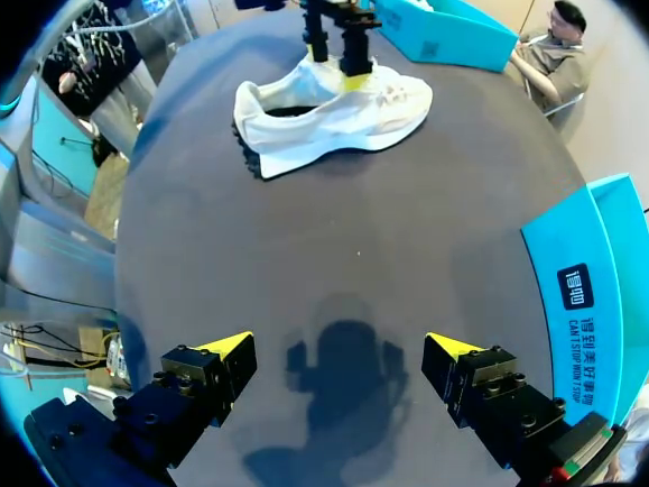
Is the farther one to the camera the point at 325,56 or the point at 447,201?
the point at 447,201

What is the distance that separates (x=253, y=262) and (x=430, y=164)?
26.9 centimetres

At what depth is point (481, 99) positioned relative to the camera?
1.105 ft

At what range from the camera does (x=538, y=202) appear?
0.266m

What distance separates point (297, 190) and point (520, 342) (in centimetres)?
36.5

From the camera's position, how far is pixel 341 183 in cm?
29.4

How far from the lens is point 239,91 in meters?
0.207

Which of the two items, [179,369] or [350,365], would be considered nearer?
[179,369]

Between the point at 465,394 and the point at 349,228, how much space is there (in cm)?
22.8

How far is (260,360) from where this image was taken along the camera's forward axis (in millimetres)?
238

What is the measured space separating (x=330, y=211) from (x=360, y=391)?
21.2 centimetres

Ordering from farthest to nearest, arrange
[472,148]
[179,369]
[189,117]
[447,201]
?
[189,117] > [472,148] > [447,201] > [179,369]

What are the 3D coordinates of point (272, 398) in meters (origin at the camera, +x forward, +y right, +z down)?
(0.224, -0.062, 0.177)

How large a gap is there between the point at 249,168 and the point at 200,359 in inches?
11.45

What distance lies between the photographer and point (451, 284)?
9.68 inches

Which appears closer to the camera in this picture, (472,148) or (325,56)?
(325,56)

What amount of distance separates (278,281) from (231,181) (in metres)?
0.161

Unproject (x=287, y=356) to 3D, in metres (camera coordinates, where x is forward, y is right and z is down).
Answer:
(0.239, -0.043, 0.124)

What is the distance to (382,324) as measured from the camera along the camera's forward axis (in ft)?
0.790

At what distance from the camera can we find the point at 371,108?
251mm

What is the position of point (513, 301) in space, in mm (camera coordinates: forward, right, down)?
(230, 248, 75)

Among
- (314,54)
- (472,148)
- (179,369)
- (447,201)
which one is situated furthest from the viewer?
(472,148)

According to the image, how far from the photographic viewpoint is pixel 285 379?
0.230m
